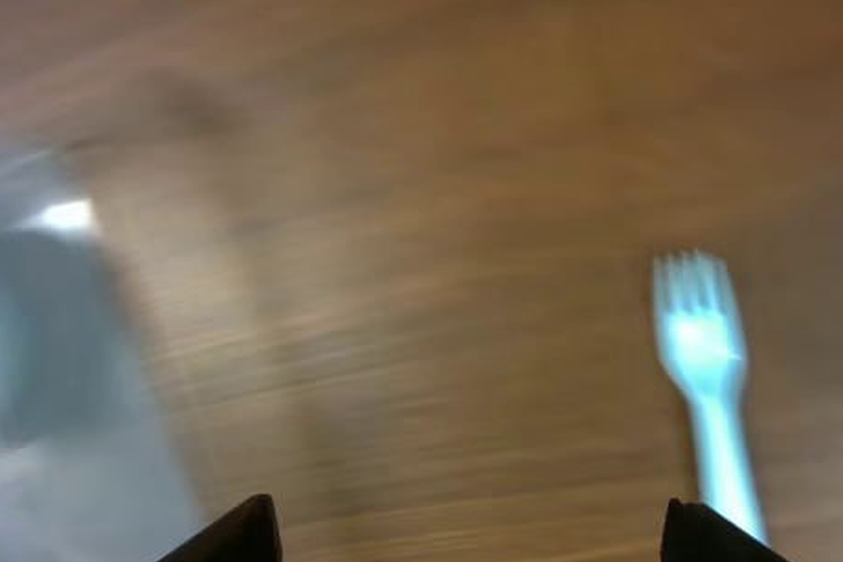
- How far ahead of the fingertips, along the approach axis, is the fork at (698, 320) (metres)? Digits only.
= 0.142
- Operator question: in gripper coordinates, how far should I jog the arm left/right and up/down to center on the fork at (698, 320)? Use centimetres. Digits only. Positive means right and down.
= [+8.3, +3.2]
